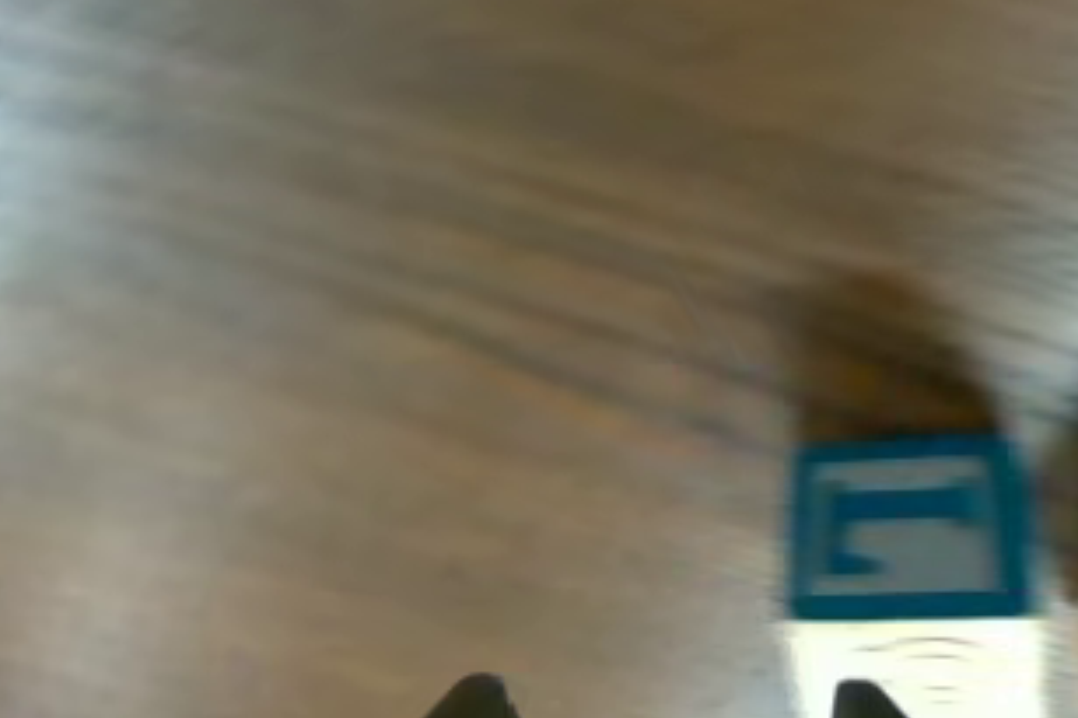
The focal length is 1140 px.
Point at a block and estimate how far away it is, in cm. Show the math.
Pixel: (918, 614)
Endpoints: (789, 604), (1041, 604)
Size in pixels = 1041 − 789 = 252 px
Actual size ≈ 2.9 cm
Distance from the camera = focal length × actual size ÷ size in pixels = 1140 × 2.9 ÷ 252 = 13.1 cm
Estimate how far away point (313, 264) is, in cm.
14.9
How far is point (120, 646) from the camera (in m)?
0.209
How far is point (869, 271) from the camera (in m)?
0.137
